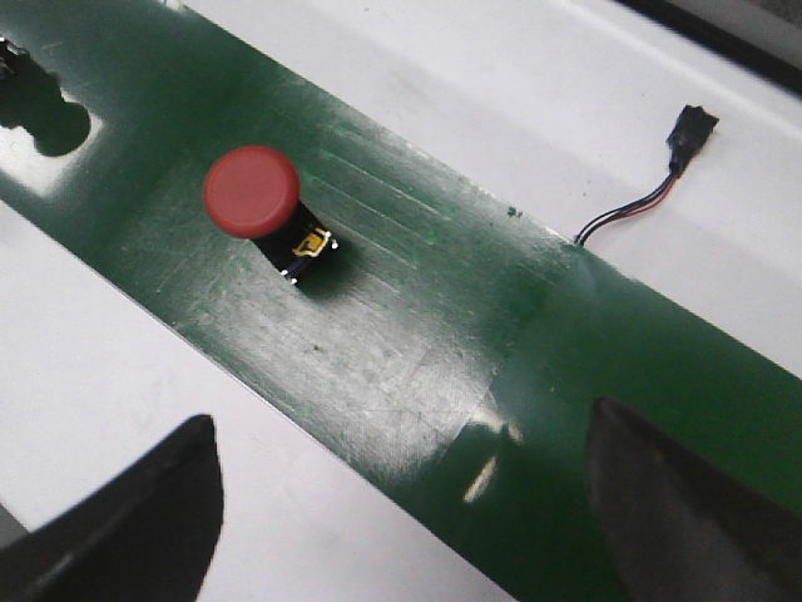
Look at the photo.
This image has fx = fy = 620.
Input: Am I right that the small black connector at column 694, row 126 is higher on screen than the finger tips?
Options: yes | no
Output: yes
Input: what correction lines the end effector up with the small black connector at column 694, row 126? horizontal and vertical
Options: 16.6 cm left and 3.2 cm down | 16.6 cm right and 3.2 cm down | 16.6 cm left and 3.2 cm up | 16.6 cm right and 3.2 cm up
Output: 16.6 cm right and 3.2 cm up
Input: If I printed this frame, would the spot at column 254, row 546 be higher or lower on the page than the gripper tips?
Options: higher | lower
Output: lower
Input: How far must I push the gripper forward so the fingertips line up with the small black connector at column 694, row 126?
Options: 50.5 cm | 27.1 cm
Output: 27.1 cm
